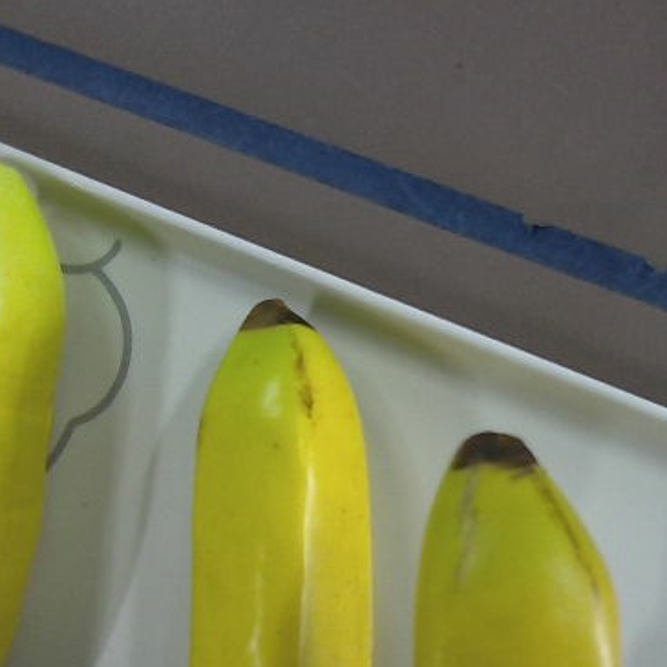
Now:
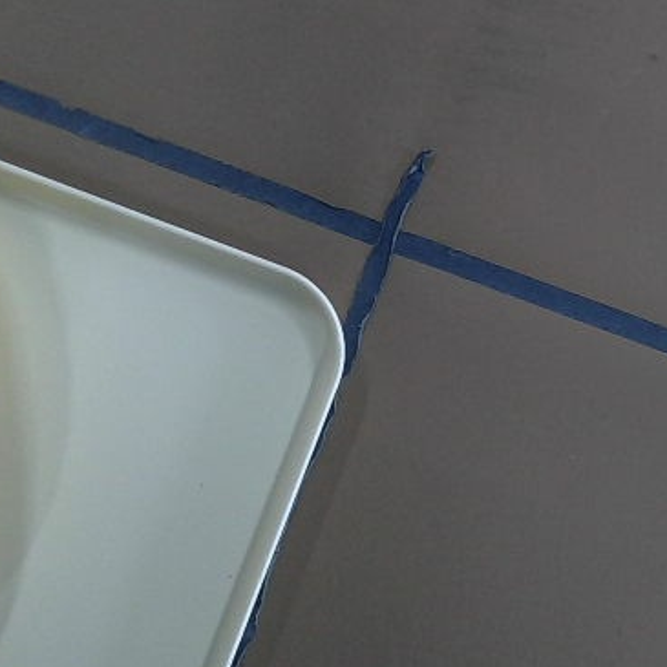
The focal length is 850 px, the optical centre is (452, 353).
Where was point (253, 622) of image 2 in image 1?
out of view
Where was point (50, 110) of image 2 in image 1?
[628, 273]
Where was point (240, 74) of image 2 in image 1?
out of view
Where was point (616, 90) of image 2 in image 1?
out of view
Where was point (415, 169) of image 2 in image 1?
out of view
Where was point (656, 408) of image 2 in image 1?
out of view
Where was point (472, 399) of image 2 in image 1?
out of view
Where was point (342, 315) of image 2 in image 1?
out of view
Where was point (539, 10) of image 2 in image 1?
out of view
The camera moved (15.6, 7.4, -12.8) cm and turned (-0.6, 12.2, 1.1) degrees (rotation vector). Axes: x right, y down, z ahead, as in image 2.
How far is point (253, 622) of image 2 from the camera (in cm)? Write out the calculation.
In image 1: out of view, so can't triangulate
Depth by eye ≈ 33.2 cm
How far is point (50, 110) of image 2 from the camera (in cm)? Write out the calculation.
In image 1: (628, 273)
Lens distortion: small
Corrected for the turn = (628, 273) rotated by (0.6, -12.2, -1.1) degrees = (443, 264)
Parallax in x = 443 - 50 = 393 px
Pixels from centre = 443 - 452 = -9 px
Depth = (focal length * move right - pixels from centre * move ahead) / parallax = (850 * 15.6 - (-9) * (-12.8)) / 393 = (13260 - 115.2) / 393 = 13144.8 / 393 = 33.4 cm
